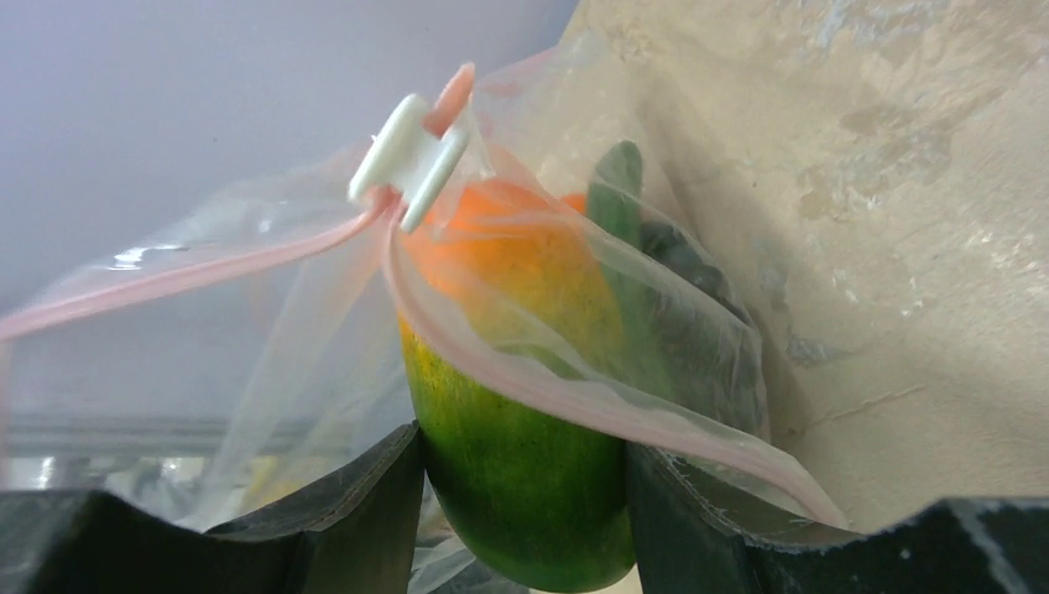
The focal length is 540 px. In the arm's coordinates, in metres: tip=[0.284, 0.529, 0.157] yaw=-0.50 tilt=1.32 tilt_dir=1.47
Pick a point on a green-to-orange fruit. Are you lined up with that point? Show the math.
Green-to-orange fruit: pixel (526, 470)
Where the gripper would land if lowered straight down: (806, 457)
Gap right in the image ~ 0.015 m (as if seen from straight overhead; perspective puts the point's pixel left of the landing spot)
Gap up in the image ~ -0.010 m
Image right, in the arm's axes = (cos(yaw), sin(yaw)) = (cos(-0.50), sin(-0.50)) = (0.878, -0.479)
Image up, in the arm's axes = (-sin(yaw), cos(yaw)) = (0.479, 0.878)
Move = gap right * image right + gap up * image up = 0.015 * (0.878, -0.479) + (-0.010) * (0.479, 0.878) = (0.008, -0.016) m
Target = tip + move = (0.284, 0.529) + (0.008, -0.016) = (0.292, 0.513) m
Length of the move = sqrt(0.008**2 + (-0.016)**2) = 0.018 m
Lined up (within 0.02 m)? 0.018 < 0.02, so yes
